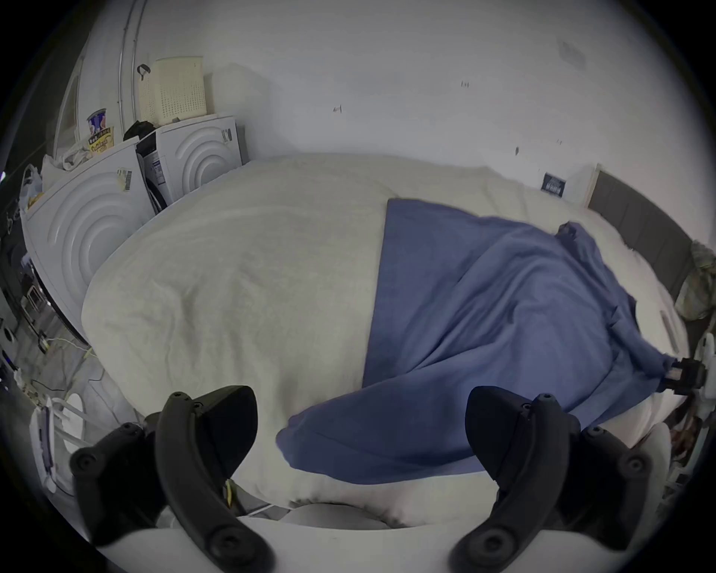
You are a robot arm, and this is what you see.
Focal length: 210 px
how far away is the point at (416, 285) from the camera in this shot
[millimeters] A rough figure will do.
251 mm.
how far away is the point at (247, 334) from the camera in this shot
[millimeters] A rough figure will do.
200 mm.
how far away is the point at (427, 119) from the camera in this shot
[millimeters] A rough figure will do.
821 mm.
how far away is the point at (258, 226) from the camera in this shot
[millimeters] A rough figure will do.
358 mm.
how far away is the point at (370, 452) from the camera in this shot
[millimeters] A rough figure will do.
124 mm.
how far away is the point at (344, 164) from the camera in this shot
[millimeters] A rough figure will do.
702 mm.
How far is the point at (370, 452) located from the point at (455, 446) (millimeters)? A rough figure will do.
67 mm.
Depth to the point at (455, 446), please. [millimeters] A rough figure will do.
125 mm.
